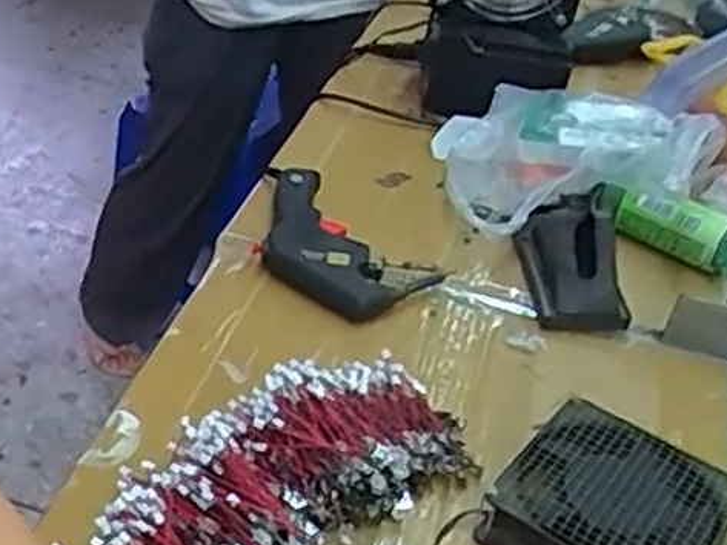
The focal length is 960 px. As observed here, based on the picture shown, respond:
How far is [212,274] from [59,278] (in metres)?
1.262

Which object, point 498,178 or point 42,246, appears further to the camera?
point 42,246

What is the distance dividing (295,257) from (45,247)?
1458mm

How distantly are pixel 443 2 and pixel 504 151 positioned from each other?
17.3 centimetres

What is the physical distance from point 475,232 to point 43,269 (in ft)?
4.547

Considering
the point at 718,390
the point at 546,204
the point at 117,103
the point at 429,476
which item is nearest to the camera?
the point at 429,476

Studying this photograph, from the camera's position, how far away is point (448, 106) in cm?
104.7

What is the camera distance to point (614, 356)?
739 mm

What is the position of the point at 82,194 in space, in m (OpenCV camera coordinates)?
(-0.659, -0.184, 2.215)

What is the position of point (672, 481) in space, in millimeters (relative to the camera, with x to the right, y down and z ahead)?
(183, 125, 582)

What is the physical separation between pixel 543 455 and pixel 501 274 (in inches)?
9.60

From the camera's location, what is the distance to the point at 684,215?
814 millimetres

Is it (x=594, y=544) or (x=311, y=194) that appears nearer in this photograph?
(x=594, y=544)

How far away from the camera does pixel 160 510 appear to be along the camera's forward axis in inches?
21.05

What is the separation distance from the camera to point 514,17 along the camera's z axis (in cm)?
99.5

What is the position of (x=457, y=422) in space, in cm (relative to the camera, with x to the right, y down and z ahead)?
(6.3, 10.2, 65.2)

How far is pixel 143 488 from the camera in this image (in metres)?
0.549

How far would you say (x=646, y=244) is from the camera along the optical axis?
845mm

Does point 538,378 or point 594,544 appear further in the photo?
point 538,378

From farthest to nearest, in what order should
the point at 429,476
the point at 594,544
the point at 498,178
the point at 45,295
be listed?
the point at 45,295, the point at 498,178, the point at 429,476, the point at 594,544

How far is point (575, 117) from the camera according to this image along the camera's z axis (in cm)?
91.6

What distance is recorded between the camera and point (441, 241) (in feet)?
2.836

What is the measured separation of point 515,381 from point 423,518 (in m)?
0.156
